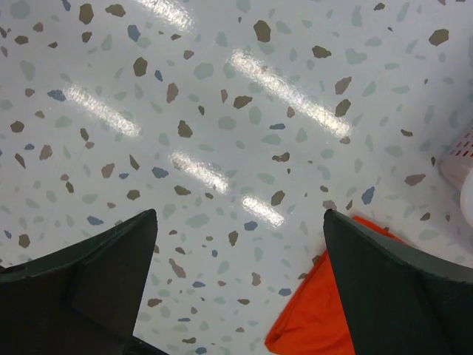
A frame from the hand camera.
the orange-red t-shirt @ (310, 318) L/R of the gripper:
right
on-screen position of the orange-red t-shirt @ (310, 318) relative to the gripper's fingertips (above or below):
below
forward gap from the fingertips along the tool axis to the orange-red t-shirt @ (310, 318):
2 cm
